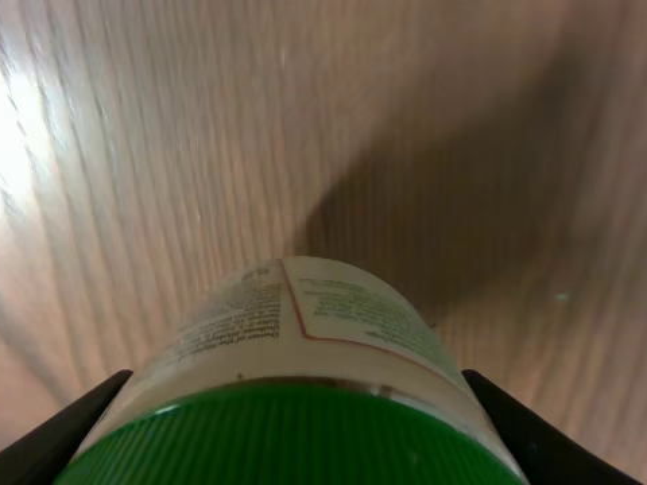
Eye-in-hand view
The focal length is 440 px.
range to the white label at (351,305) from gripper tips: 2.8 cm
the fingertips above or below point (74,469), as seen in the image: above
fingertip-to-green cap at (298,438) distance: 4.4 cm
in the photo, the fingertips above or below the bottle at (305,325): below
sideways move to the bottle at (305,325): right: 0.4 cm
